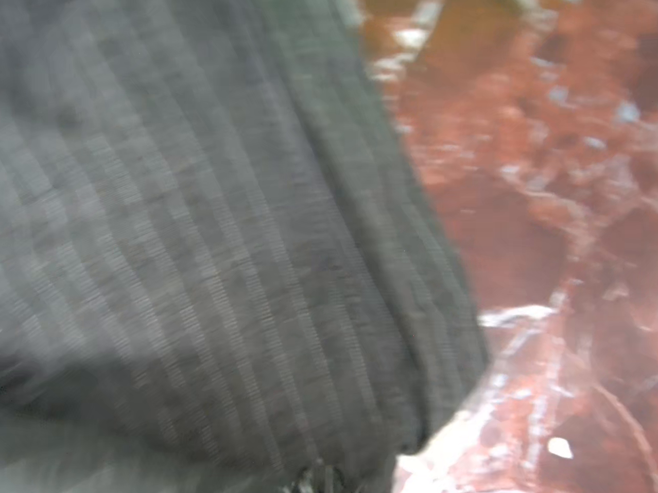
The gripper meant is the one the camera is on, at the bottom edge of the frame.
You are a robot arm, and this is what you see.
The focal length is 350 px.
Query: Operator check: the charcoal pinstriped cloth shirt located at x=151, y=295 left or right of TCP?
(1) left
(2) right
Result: (1)
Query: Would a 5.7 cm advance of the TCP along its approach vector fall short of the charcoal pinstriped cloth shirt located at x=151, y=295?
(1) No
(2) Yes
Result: (1)
